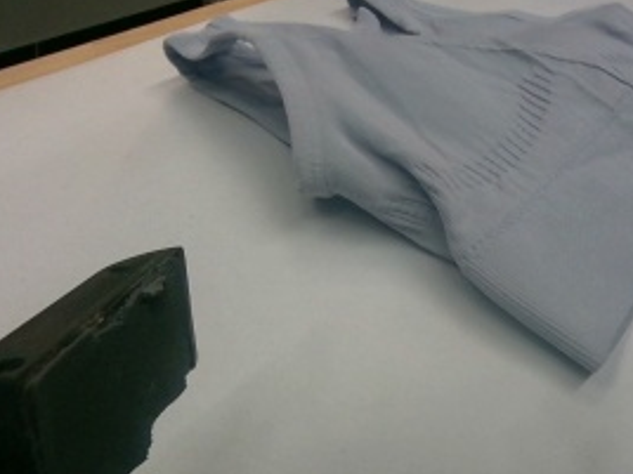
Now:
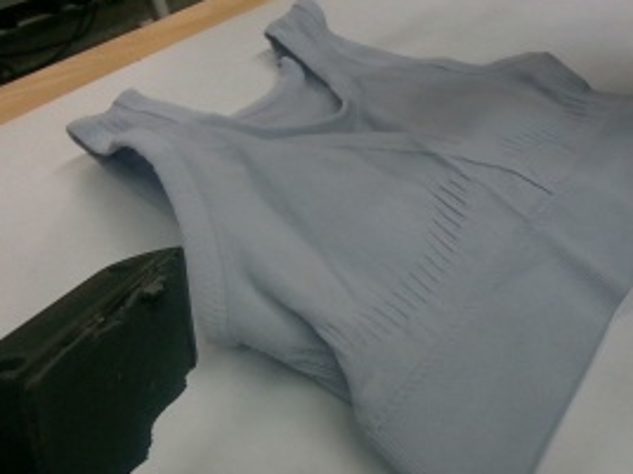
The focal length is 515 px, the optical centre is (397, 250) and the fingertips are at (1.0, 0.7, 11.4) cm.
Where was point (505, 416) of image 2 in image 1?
[599, 267]
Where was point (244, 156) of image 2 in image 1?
[336, 43]
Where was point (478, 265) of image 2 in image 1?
[565, 142]
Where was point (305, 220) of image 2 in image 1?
[396, 93]
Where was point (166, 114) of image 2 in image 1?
[259, 23]
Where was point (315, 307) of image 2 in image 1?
[410, 151]
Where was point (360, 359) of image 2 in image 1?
[454, 199]
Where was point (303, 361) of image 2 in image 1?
[394, 210]
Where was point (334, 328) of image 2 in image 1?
[430, 169]
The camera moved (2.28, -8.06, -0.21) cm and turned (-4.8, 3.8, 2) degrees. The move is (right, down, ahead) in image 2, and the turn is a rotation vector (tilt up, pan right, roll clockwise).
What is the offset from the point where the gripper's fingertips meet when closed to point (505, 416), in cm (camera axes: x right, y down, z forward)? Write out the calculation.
Match in image 1: (599, 267)
Lens distortion: small
With the camera's turn undone = (599, 267) rotated by (4.8, -3.8, -2) degrees = (560, 218)
Disparity in y = 218 - 416 = -198 px
Pixels from centre = 218 - 250 = -32 px
Depth = (focal length * move down - pixels from centre * move ahead) / disparity = (515 * (-8.06) - (-32) * (-0.21)) / (-198) = (-4150.9 - 6.72) / (-198) = -4157.62 / (-198) = 21.0 cm
Right of the camera = (x - centre x) * depth / focal length = (505 - 397) * 21.0 / 515 = 4.4 cm
Down from the camera = (y - centre y) * depth / focal length = (416 - 250) * 21.0 / 515 = 6.8 cm
Offset = (right, down, depth) - fingertips = (4.4, 6.8, 21.0) - (1.0, 0.7, 11.4) = (3.4, 6.1, 9.6) cm
Between the fingers? no
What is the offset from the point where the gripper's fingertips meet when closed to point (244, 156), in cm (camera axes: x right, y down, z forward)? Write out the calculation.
Match in image 1: (336, 43)
Lens distortion: small
With the camera's turn undone = (336, 43) rotated by (4.8, -3.8, -2) degrees = (290, -9)
Disparity in y = -9 - 156 = -165 px
Pixels from centre = -9 - 250 = -259 px
Depth = (focal length * move down - pixels from centre * move ahead) / disparity = (515 * (-8.06) - (-259) * (-0.21)) / (-165) = (-4150.9 - 54.39) / (-165) = -4205.29 / (-165) = 25.5 cm
Right of the camera = (x - centre x) * depth / focal length = (244 - 397) * 25.5 / 515 = -7.6 cm
Down from the camera = (y - centre y) * depth / focal length = (156 - 250) * 25.5 / 515 = -4.7 cm
Offset = (right, down, depth) - fingertips = (-7.6, -4.7, 25.5) - (1.0, 0.7, 11.4) = (-8.6, -5.4, 14.1) cm
Between the fingers? no
